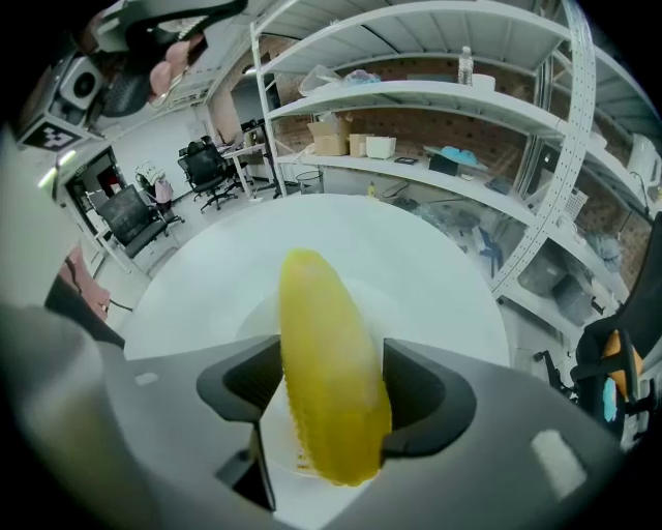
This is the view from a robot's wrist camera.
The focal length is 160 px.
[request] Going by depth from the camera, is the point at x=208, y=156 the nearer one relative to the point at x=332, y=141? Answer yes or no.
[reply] No.
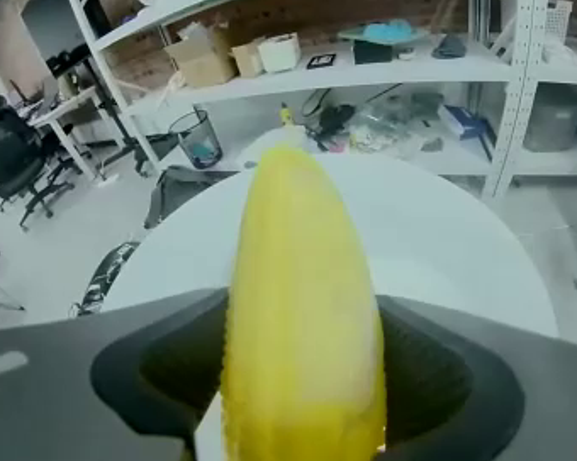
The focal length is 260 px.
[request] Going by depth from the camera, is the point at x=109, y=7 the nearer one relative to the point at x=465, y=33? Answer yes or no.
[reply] No.
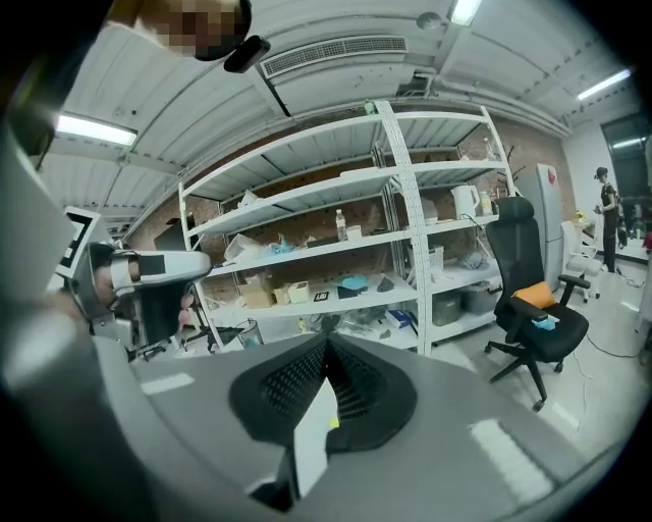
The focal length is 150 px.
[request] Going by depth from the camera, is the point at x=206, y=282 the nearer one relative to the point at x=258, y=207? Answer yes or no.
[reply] No.
